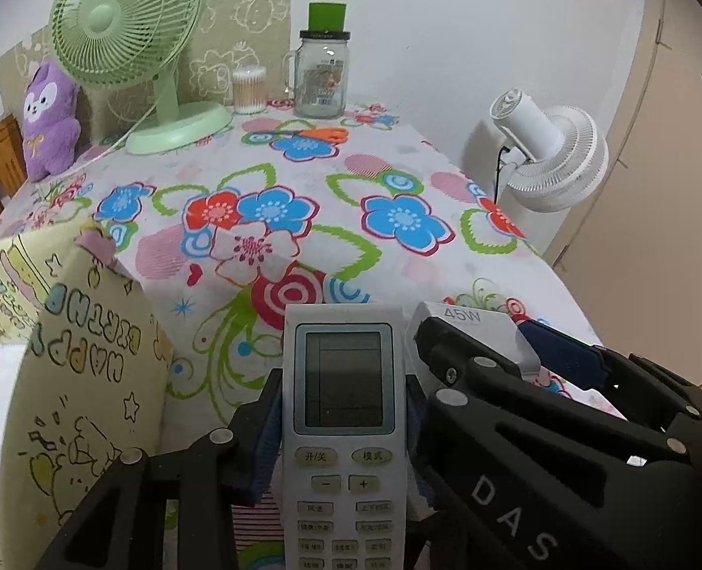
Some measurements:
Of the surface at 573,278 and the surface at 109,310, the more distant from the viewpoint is the surface at 573,278.
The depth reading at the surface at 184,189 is 27.0 cm.
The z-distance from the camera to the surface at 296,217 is 25.0 cm.
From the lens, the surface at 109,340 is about 9.2 cm away.
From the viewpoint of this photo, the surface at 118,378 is 9.4 cm away.
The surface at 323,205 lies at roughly 26.4 cm from the camera.
